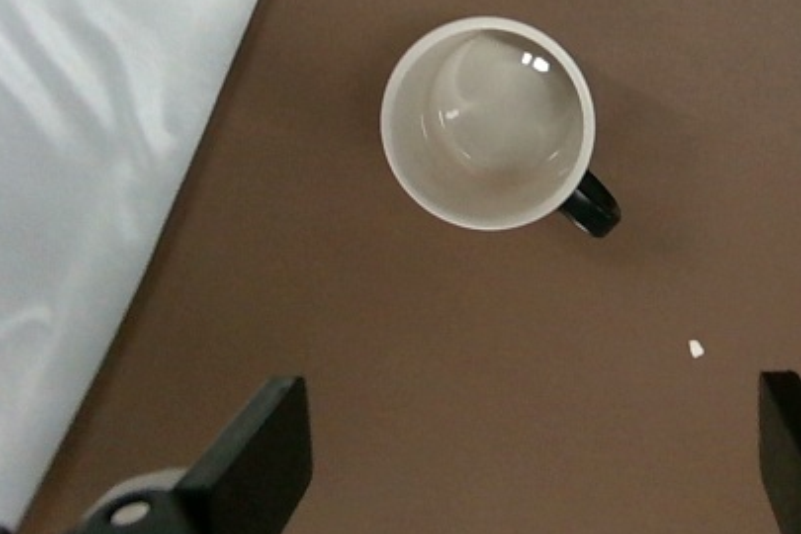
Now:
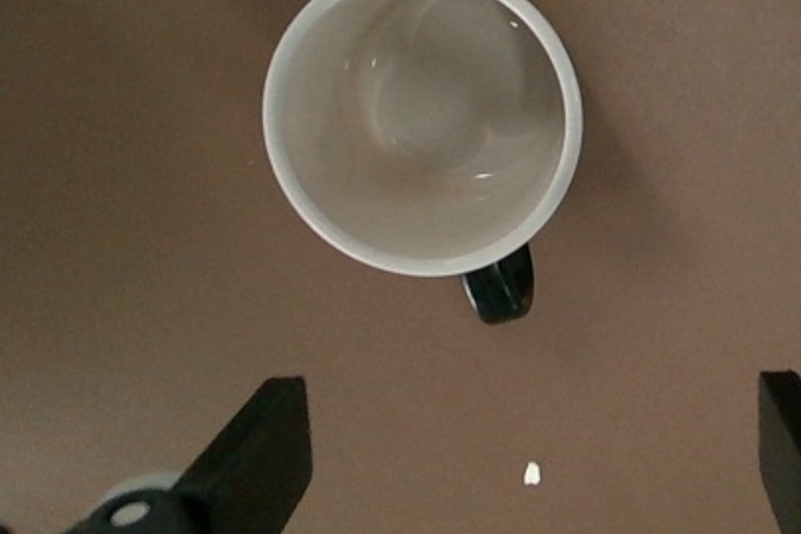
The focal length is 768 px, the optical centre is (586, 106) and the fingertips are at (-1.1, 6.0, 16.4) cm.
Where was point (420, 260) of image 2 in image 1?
[520, 214]
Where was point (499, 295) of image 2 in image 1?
[595, 214]
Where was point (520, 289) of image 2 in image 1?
[608, 204]
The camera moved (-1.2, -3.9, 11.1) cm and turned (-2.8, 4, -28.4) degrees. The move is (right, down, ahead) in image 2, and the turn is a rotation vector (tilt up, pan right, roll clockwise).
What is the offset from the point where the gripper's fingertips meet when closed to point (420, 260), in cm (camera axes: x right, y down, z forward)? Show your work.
Same point in image 1: (520, 214)
Lens distortion: small
Corrected for the turn = (520, 214) rotated by (2.8, -4, 28.4) degrees = (433, 121)
Parallax in y = 121 - 260 = -139 px
Pixels from centre = 121 - 106 = 15 px
Depth = (focal length * move down - pixels from centre * move ahead) / parallax = (768 * (-3.9) - 15 * 11.1) / (-139) = (-2995.2 - 166.5) / (-139) = -3161.7 / (-139) = 22.7 cm
Right of the camera = (x - centre x) * depth / focal length = (420 - 586) * 22.7 / 768 = -4.9 cm
Down from the camera = (y - centre y) * depth / focal length = (260 - 106) * 22.7 / 768 = 4.6 cm
Offset = (right, down, depth) - fingertips = (-4.9, 4.6, 22.7) - (-1.1, 6.0, 16.4) = (-3.8, -1.4, 6.3) cm
Would closing now pinch that exact spot? no
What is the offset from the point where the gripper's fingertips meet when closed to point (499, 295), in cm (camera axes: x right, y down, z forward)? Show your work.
Same point in image 1: (595, 214)
Lens distortion: small
Corrected for the turn = (595, 214) rotated by (2.8, -4, 28.4) degrees = (500, 156)
Parallax in y = 156 - 295 = -139 px
Pixels from centre = 156 - 106 = 50 px
Depth = (focal length * move down - pixels from centre * move ahead) / parallax = (768 * (-3.9) - 50 * 11.1) / (-139) = (-2995.2 - 555) / (-139) = -3550.2 / (-139) = 25.5 cm
Right of the camera = (x - centre x) * depth / focal length = (499 - 586) * 25.5 / 768 = -2.9 cm
Down from the camera = (y - centre y) * depth / focal length = (295 - 106) * 25.5 / 768 = 6.3 cm
Offset = (right, down, depth) - fingertips = (-2.9, 6.3, 25.5) - (-1.1, 6.0, 16.4) = (-1.8, 0.3, 9.1) cm
Would closing now pinch that exact spot? no
